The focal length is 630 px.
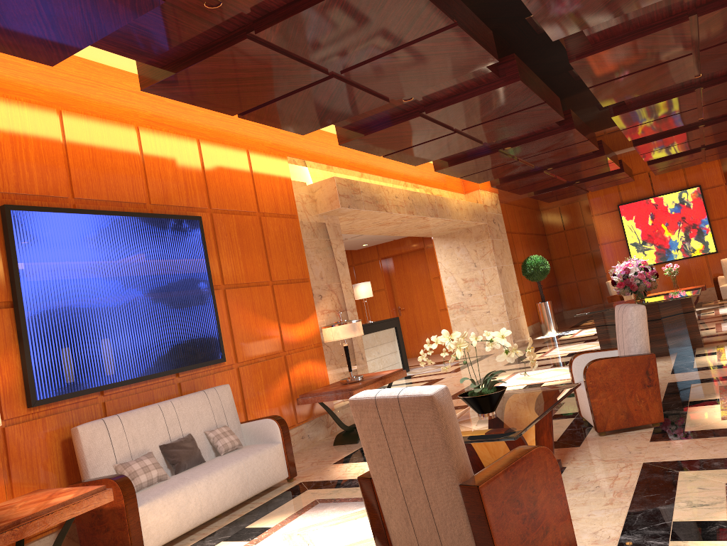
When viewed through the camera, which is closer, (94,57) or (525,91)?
(94,57)

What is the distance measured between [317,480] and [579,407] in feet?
7.88

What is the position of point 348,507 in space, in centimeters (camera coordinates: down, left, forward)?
(184, 11, 445)

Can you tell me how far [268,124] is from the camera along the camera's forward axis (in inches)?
238

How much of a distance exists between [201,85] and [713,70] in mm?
5856

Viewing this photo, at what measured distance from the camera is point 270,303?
7.00m

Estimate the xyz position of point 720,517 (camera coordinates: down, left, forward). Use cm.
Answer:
(132, -175, 309)

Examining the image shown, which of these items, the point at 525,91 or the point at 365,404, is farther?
the point at 525,91

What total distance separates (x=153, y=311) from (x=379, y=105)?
9.39 feet

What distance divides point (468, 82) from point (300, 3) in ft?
8.84

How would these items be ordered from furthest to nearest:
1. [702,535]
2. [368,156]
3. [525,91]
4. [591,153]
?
[591,153] > [368,156] > [525,91] > [702,535]

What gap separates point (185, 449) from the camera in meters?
4.97

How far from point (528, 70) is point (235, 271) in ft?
12.4

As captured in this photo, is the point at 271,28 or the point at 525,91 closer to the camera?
the point at 271,28

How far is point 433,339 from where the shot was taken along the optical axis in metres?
4.31

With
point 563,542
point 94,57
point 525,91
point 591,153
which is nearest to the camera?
point 563,542

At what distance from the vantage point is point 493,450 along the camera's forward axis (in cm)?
403

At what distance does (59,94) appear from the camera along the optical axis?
523 cm

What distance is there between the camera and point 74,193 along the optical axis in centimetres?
511

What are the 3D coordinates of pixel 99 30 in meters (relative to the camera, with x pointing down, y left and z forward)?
(-1.30, 1.59, 3.78)

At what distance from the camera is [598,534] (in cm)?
317

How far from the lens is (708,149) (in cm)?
1306

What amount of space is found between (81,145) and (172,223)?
3.49 ft
